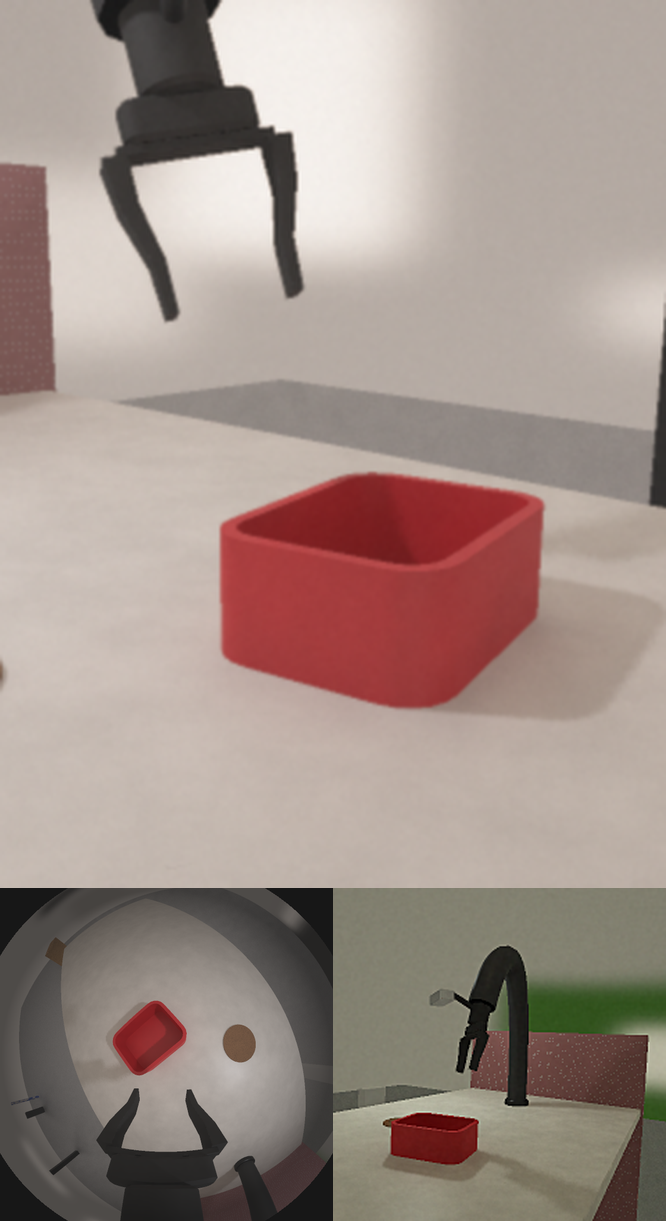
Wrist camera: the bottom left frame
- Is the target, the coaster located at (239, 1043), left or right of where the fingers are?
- Right.
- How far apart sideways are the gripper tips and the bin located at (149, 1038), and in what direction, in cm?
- Left 4 centimetres.
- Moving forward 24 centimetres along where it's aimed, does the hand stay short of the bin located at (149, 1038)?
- No.
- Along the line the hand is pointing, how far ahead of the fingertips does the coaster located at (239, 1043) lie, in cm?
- 14 centimetres.
